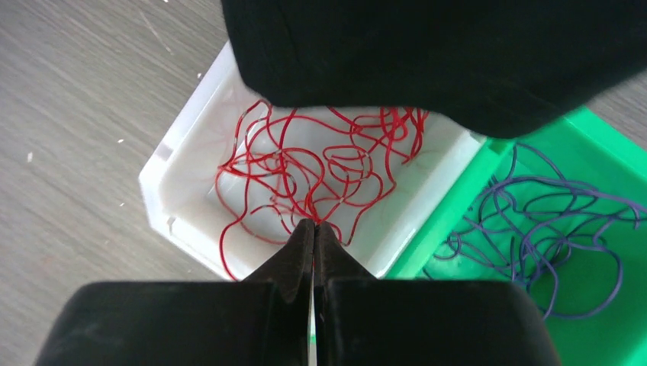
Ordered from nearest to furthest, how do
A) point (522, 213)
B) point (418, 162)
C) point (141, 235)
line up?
point (418, 162) < point (522, 213) < point (141, 235)

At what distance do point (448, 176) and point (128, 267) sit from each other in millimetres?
227

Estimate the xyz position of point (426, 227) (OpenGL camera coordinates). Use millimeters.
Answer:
(49, -18, -149)

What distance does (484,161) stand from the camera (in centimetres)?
14.6

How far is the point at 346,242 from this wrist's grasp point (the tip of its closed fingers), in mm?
82

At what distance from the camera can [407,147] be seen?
0.217m

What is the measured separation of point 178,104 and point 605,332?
28.2 cm

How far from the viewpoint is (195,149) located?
0.538 feet

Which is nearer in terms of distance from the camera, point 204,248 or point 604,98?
point 204,248

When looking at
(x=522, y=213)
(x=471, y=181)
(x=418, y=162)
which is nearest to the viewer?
(x=471, y=181)

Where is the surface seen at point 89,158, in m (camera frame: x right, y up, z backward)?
(-0.165, 0.021, -0.235)

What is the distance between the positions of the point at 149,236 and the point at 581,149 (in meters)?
0.263

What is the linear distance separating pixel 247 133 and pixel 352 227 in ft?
0.315

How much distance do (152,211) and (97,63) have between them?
0.129 meters

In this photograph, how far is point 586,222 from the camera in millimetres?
201

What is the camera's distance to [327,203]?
0.738 feet

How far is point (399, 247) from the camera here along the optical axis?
15.0cm

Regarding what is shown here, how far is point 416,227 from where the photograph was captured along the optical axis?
0.490 ft

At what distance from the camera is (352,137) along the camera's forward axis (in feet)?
0.725

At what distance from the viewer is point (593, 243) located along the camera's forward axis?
19.4cm

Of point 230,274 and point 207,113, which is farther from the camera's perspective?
point 230,274

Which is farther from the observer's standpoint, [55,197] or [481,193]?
[55,197]

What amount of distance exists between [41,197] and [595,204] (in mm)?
363

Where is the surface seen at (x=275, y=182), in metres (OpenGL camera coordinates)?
(-0.030, 0.003, -0.227)

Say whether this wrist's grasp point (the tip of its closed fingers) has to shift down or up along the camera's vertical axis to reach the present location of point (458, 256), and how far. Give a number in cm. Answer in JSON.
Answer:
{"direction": "down", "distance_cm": 2.9}

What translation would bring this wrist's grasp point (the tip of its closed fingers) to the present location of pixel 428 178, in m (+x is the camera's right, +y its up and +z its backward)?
(0.052, 0.022, 0.000)

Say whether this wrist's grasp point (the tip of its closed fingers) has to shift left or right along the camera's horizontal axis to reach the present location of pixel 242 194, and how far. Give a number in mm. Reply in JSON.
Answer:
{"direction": "left", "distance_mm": 50}
